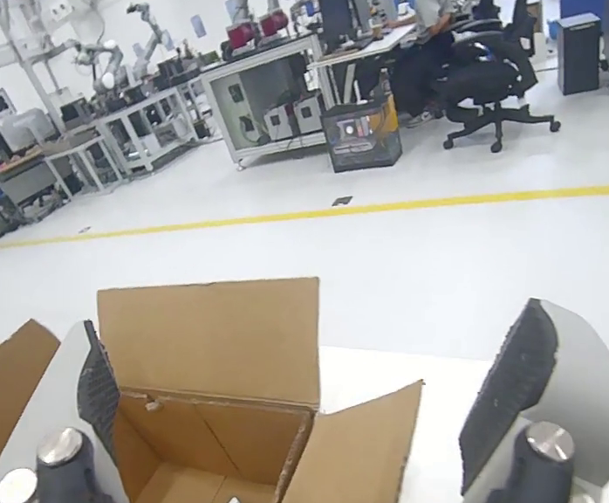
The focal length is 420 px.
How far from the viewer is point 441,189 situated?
2433 mm

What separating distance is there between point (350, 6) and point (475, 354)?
2725 millimetres

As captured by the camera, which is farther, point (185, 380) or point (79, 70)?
point (79, 70)

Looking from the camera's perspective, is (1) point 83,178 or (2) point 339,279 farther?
(1) point 83,178

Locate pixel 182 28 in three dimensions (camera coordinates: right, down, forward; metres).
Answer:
(-1.681, -2.987, 5.973)

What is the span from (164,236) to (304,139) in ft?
4.563

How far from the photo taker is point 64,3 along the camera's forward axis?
5.894 metres

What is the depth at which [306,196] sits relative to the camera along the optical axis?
2.981m

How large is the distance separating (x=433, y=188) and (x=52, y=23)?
6048mm

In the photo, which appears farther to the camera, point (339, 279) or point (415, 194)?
point (415, 194)

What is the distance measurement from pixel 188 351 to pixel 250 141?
3676 mm

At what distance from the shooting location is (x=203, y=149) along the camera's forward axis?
17.113 ft

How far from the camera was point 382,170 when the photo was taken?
9.689 feet

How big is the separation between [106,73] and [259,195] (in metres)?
3.020

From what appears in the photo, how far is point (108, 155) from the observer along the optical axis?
516.7cm

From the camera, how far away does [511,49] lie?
2549 millimetres

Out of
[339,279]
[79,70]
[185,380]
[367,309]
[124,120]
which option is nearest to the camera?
[185,380]

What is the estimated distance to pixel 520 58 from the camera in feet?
8.402

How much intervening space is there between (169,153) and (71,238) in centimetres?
194.0

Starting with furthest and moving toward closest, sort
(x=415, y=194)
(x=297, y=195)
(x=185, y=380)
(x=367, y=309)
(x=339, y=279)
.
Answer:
(x=297, y=195), (x=415, y=194), (x=339, y=279), (x=367, y=309), (x=185, y=380)

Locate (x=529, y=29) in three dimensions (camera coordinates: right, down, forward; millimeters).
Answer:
(1311, -1308, 2565)

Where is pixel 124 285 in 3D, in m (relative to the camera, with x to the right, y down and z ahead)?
(-1.175, 0.221, 2.662)

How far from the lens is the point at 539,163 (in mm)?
2347
